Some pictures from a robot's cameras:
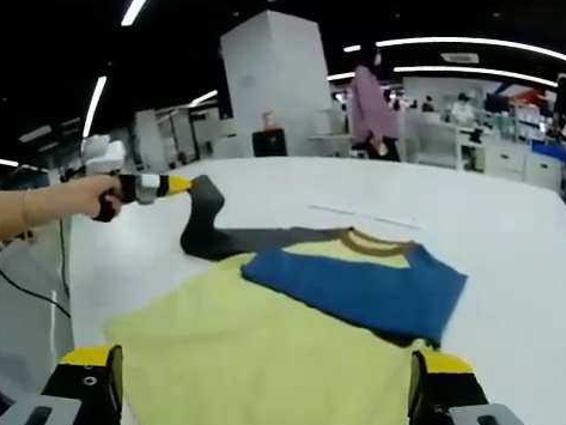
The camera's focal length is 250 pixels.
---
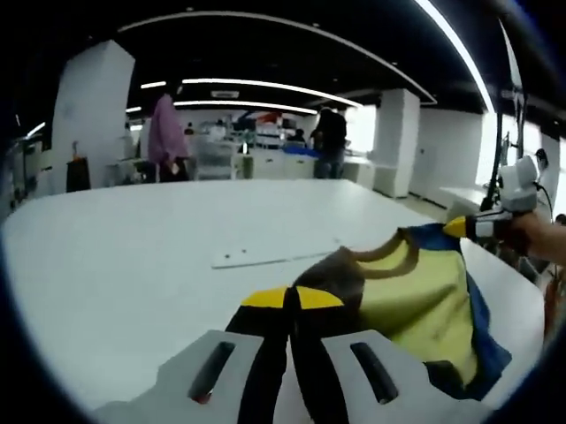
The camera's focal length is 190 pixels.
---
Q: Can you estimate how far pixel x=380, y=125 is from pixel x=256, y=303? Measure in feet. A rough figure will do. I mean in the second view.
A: 16 ft
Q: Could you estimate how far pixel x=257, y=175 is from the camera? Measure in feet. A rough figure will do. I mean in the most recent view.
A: 7 ft
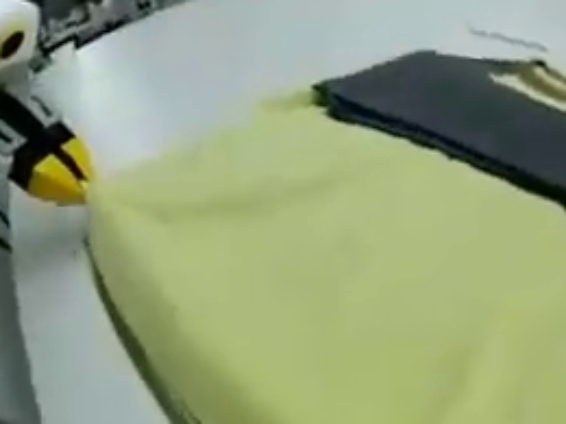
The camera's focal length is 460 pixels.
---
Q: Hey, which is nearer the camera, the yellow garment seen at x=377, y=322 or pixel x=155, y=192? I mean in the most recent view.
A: the yellow garment seen at x=377, y=322
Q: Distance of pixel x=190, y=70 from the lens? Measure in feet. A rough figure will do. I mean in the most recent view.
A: 2 ft
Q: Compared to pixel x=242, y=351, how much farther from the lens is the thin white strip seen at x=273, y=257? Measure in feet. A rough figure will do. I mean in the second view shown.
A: 1 ft
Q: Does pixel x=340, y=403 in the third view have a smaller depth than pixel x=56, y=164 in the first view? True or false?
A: true
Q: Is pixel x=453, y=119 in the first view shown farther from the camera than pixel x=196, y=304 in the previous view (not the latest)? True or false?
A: true
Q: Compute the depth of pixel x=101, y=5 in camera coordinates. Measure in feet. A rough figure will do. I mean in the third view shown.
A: 16 ft
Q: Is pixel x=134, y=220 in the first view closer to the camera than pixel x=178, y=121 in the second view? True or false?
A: true
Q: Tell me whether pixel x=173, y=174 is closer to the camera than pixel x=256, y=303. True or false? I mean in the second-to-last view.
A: false
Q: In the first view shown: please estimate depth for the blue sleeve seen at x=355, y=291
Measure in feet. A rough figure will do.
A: 1 ft
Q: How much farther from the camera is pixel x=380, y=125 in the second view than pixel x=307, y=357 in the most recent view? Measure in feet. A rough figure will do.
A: 12 ft
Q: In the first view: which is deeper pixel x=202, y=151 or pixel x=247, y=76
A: pixel x=202, y=151
